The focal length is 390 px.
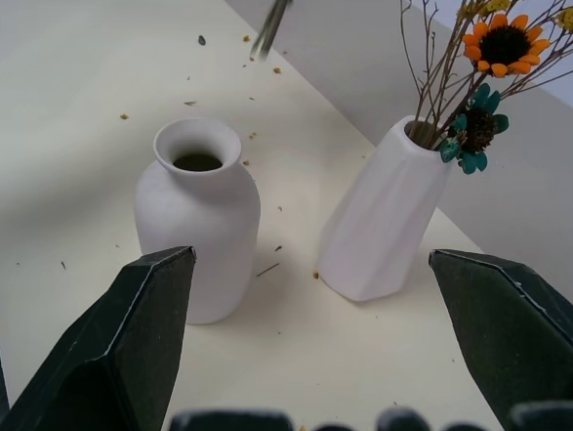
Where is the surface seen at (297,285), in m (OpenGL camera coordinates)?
(0.009, -0.061, -0.332)

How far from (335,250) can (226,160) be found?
0.13 m

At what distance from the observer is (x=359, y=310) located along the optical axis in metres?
0.33

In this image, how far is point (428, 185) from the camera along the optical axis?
0.804 ft

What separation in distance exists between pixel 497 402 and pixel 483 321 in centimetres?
1.6

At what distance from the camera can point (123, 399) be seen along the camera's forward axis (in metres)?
0.06

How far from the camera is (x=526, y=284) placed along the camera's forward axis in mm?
72

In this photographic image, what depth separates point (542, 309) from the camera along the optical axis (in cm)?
6.6

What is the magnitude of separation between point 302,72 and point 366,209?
1.210 feet

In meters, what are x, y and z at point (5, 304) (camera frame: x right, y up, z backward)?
(-0.201, -0.064, -0.270)

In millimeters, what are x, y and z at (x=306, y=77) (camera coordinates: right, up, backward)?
(30, 204, -572)

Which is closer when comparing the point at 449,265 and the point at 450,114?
the point at 449,265

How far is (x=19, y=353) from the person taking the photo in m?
0.25

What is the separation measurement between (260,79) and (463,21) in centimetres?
35.0

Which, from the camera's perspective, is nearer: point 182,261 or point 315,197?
point 182,261

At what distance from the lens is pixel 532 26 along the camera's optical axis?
183mm

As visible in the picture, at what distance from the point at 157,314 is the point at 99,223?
0.953 feet

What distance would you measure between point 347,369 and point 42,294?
9.25 inches

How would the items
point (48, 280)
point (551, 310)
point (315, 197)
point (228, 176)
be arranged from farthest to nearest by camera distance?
point (315, 197), point (48, 280), point (228, 176), point (551, 310)

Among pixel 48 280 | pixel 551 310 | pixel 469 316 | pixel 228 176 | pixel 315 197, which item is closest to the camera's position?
pixel 551 310

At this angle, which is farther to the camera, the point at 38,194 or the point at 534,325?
the point at 38,194

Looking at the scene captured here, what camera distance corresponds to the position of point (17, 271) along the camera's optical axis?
0.29 metres

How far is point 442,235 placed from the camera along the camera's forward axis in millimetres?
398
